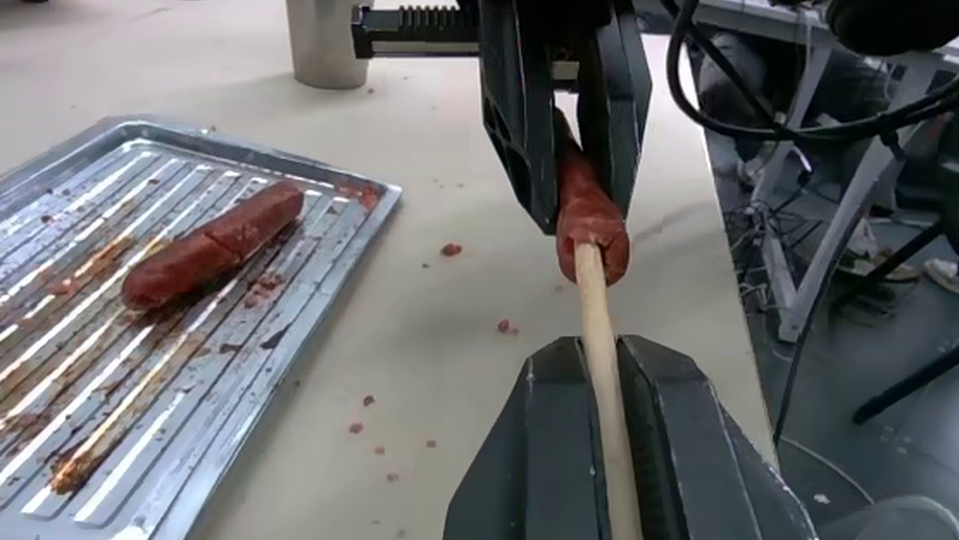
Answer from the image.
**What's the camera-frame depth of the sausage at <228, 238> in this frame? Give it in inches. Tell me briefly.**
It's about 10.2 inches away.

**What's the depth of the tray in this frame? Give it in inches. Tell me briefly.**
It's about 8.0 inches away.

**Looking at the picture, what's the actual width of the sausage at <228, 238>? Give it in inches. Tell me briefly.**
Just about 0.7 inches.

